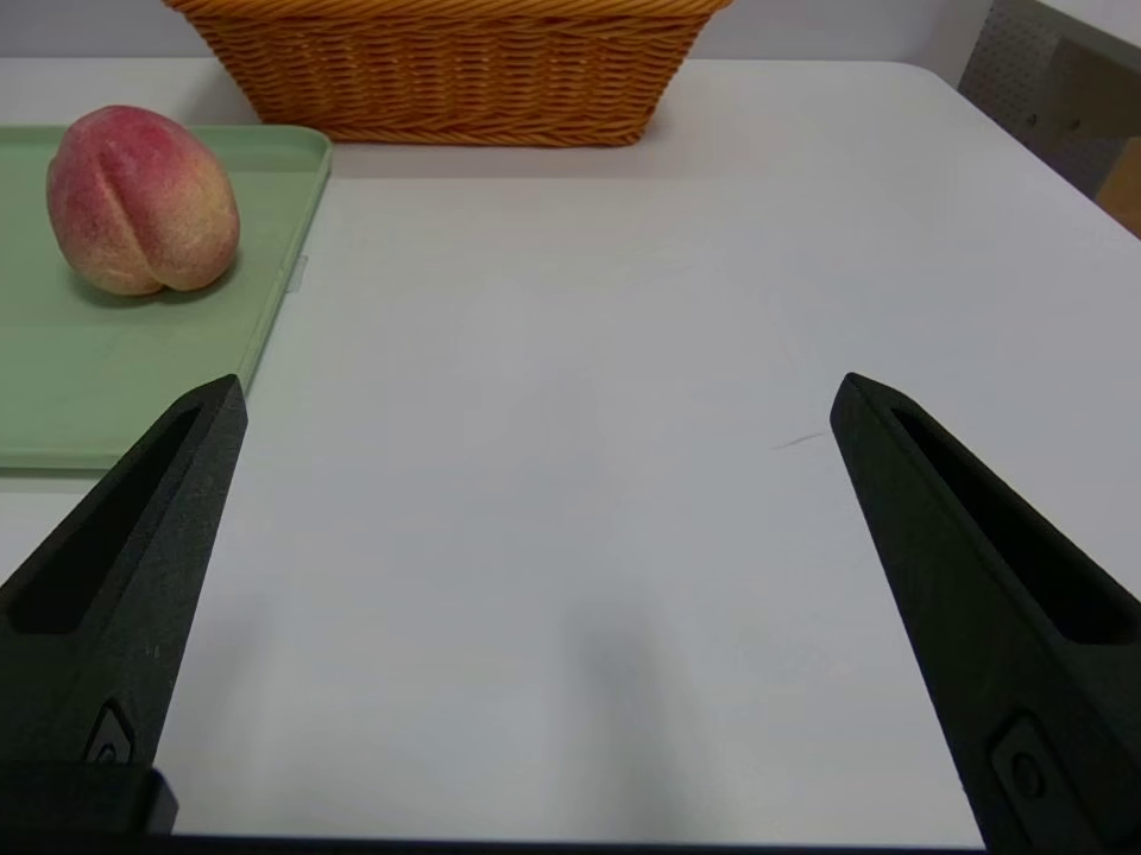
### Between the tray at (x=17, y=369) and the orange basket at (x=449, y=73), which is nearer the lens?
tray

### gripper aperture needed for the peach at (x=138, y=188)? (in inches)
2.7

